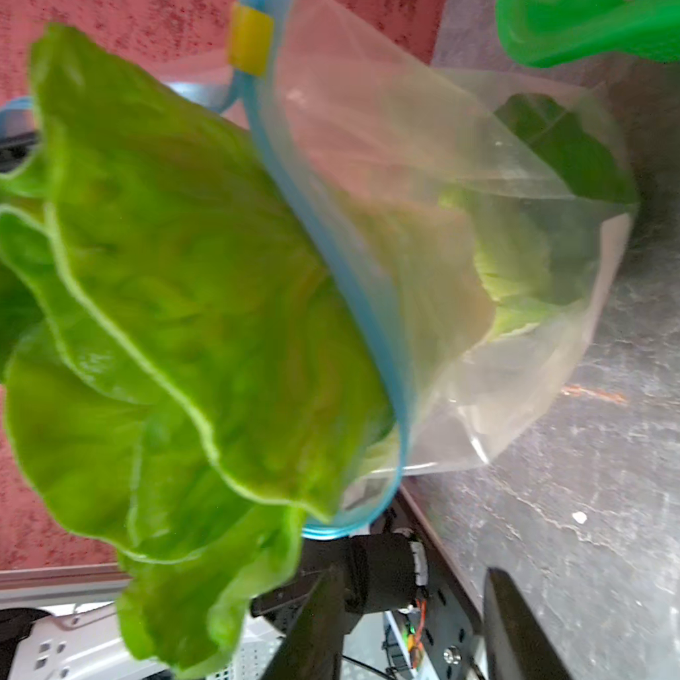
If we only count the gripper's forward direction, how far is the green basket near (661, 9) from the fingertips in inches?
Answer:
5.6 inches
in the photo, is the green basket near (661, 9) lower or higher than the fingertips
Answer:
higher
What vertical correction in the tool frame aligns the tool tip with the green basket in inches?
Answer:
4.7 inches up
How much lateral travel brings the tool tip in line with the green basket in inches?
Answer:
3.8 inches right
